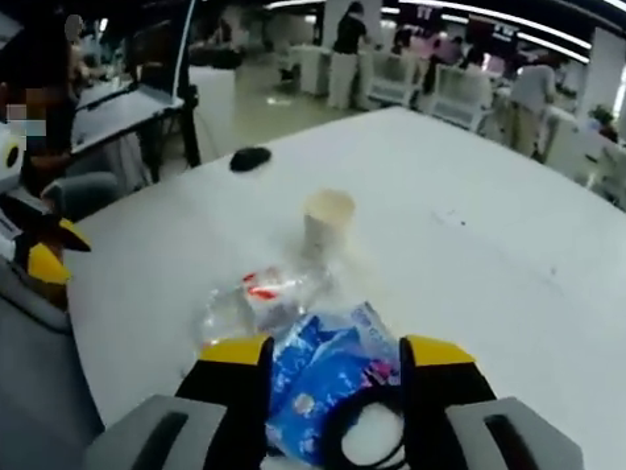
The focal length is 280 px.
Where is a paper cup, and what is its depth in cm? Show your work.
Location: (330, 209)
Opposite edges: (328, 254), (330, 190)
Size in pixels = sqrt((330 - 328)^2 + (254 - 190)^2) = 64 px
Physical size: about 8.4 cm
Depth = focal length * physical size / size in pixels = 280 * 8.4 / 64 = 36.8 cm
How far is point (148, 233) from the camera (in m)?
0.39
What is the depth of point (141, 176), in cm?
141.0
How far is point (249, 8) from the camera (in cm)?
399.1
